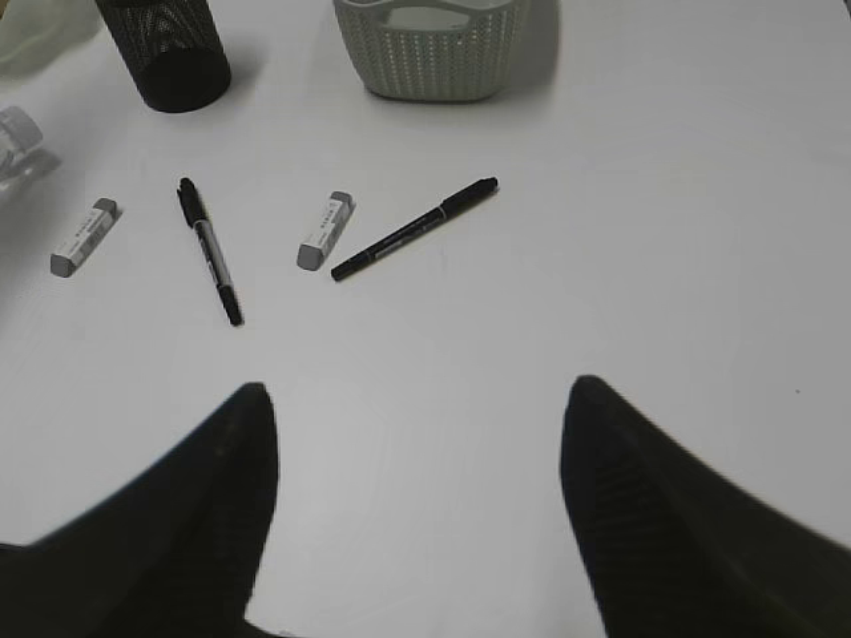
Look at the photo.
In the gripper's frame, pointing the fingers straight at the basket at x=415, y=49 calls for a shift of 0.1 in to the right and 1.5 in up.
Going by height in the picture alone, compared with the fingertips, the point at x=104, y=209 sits higher.
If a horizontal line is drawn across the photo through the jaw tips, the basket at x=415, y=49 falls above it.
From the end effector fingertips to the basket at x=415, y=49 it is 16.1 in.
